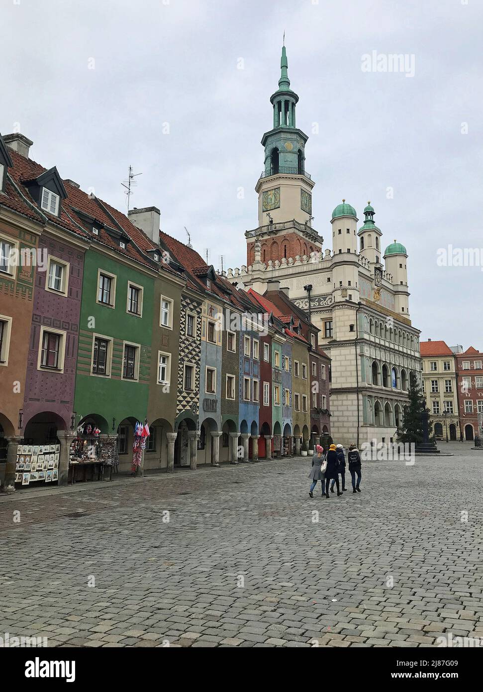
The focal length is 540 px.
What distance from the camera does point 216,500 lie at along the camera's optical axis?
55.9ft

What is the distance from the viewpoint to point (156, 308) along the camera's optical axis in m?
27.5

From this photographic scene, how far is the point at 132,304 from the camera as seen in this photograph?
25797 mm

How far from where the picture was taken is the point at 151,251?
28.0m

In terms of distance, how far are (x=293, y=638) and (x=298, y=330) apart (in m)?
47.3

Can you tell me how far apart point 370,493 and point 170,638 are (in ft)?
47.7

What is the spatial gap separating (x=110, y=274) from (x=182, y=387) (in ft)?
26.6

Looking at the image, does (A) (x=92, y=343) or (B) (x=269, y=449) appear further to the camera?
(B) (x=269, y=449)

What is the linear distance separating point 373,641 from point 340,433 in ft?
207

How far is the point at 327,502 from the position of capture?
1652cm

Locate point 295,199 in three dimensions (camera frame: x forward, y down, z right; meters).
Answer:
(76.69, -20.81, 7.73)

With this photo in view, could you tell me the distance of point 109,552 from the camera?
9.62 meters

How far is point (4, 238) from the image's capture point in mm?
18594

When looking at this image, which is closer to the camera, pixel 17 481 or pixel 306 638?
pixel 306 638

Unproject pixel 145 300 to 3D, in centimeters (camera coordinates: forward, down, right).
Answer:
(2661, -223, -475)

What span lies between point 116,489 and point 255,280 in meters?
50.9

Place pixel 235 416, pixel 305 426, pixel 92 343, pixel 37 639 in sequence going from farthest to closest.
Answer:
pixel 305 426 → pixel 235 416 → pixel 92 343 → pixel 37 639

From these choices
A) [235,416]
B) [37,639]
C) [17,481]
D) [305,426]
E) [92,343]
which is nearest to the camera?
[37,639]

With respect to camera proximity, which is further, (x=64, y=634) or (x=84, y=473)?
(x=84, y=473)

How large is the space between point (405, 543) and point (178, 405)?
19608 millimetres

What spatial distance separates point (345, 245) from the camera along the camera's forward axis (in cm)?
6775

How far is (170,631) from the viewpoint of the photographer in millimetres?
5730

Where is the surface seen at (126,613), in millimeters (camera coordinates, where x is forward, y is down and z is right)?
(6340, 3144, -1354)
